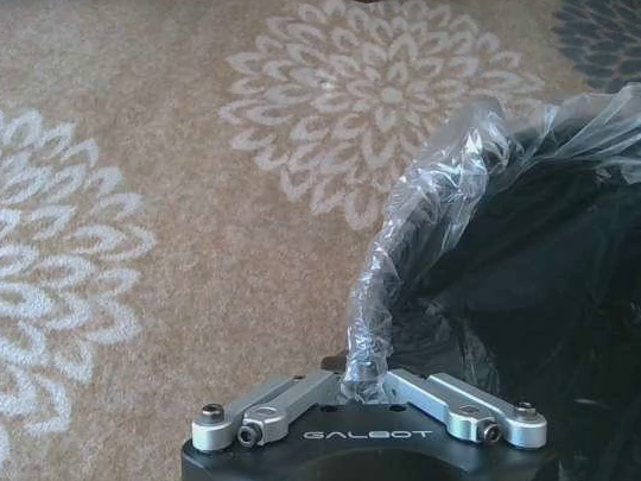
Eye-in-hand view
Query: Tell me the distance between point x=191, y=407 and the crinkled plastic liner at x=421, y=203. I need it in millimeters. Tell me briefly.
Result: Just about 345 mm.
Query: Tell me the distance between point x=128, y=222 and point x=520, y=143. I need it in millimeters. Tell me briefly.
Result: Just about 447 mm.
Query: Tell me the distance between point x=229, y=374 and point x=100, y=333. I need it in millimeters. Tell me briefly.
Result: Just about 134 mm.
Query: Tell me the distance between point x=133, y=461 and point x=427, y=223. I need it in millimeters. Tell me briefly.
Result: Just about 366 mm.
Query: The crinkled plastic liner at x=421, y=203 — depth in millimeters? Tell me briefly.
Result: Around 172 mm.
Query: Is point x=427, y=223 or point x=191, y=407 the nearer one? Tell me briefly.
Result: That would be point x=427, y=223.
